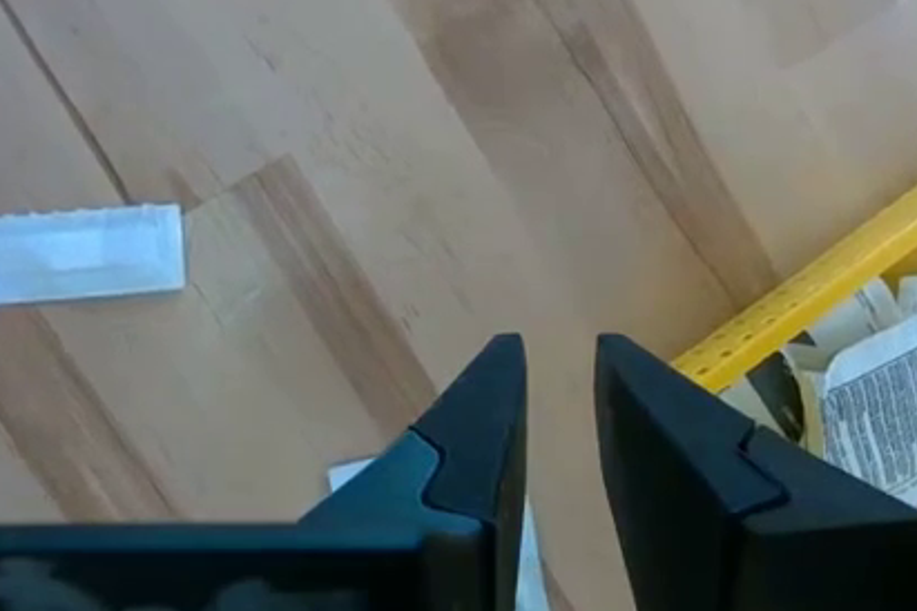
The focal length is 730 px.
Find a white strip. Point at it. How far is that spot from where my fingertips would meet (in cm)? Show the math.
Where the fingertips would meet: at (578, 373), depth ≈ 10.9 cm
White strip: at (88, 253), depth ≈ 18.7 cm
Forward = object depth − fingertip depth = 18.7 − 10.9 = 7.8 cm
Right of the fingertips ≈ -11.9 cm
Down from the fingertips ≈ -1.7 cm
Straight-line distance = √(forward² + right² + down²) = √(7.8² + (-11.9)² + (-1.7)²) = 14.3 cm
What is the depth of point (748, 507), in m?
0.061
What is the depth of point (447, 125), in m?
0.199
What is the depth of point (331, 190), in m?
0.195
